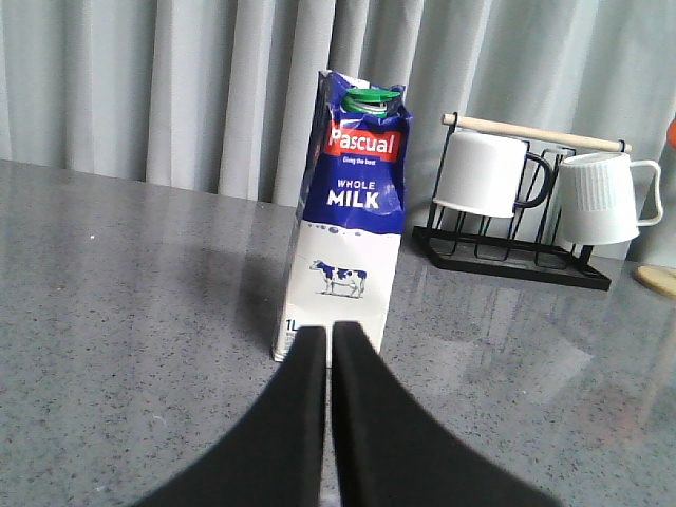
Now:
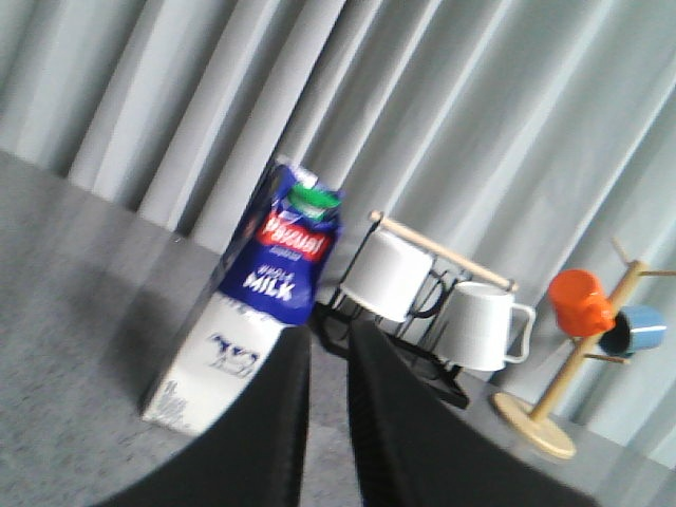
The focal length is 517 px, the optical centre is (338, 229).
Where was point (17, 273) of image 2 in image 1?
[125, 267]
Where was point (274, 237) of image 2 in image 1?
[342, 144]
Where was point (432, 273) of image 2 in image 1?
[530, 157]
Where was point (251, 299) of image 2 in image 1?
[340, 217]
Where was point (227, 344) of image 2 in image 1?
[330, 269]
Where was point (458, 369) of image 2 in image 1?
[590, 249]
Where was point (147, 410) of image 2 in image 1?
[276, 352]
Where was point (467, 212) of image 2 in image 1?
[550, 85]
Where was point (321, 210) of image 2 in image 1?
[383, 106]
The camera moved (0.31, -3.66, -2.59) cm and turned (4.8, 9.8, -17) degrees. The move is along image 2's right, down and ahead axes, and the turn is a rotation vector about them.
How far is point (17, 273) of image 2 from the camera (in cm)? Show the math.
In image 1: (125, 267)
Lens distortion: small
Corrected for the turn = (125, 267) rotated by (-4.8, -9.8, 17) degrees = (4, 231)
Disparity in y = 231 - 273 = -42 px
Pixels from centre = 231 - 229 = 2 px
Depth = (focal length * move down - pixels from centre * move ahead) / disparity = (517 * (-3.66) - 2 * (-2.59)) / (-42) = (-1892.22 - (-5.18)) / (-42) = -1887.04 / (-42) = 44.9 cm
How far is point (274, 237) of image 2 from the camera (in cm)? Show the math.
In image 1: (342, 144)
Lens distortion: small
Corrected for the turn = (342, 144) rotated by (-4.8, -9.8, 17) degrees = (273, 179)
Disparity in y = 179 - 237 = -58 px
Pixels from centre = 179 - 229 = -50 px
Depth = (focal length * move down - pixels from centre * move ahead) / disparity = (517 * (-3.66) - (-50) * (-2.59)) / (-58) = (-1892.22 - 129.5) / (-58) = -2021.72 / (-58) = 34.9 cm
